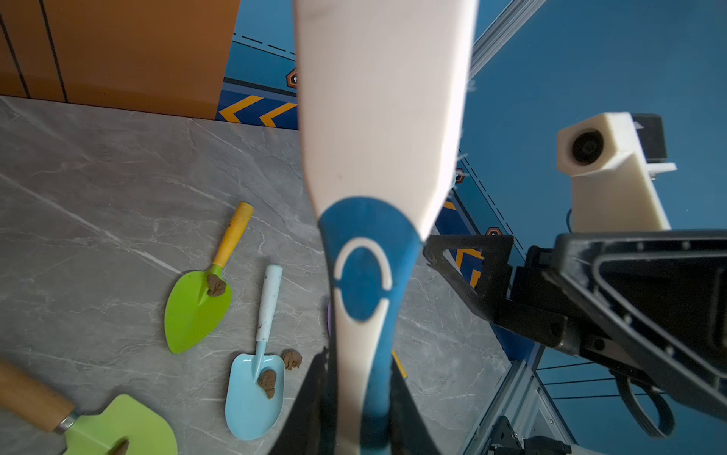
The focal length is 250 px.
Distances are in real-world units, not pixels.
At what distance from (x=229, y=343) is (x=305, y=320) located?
0.373 ft

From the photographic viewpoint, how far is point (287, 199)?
504 mm

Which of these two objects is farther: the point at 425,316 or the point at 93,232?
the point at 425,316

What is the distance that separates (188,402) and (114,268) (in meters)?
0.175

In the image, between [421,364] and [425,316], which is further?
[425,316]

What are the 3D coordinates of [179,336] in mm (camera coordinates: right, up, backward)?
(-211, -126, -305)

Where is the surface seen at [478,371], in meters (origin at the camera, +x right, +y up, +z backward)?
(0.289, -0.325, -0.596)

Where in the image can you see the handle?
(365, 276)

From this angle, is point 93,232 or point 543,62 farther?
point 543,62

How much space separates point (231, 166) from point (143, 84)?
0.165 meters

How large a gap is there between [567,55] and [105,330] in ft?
3.120

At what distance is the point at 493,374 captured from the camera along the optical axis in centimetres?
62.1

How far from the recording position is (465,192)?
78.3 cm

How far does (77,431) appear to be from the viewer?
0.774 ft

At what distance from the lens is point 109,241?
319 mm

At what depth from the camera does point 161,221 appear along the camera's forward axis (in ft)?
1.188

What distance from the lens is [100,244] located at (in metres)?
0.313

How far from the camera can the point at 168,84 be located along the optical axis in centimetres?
42.0
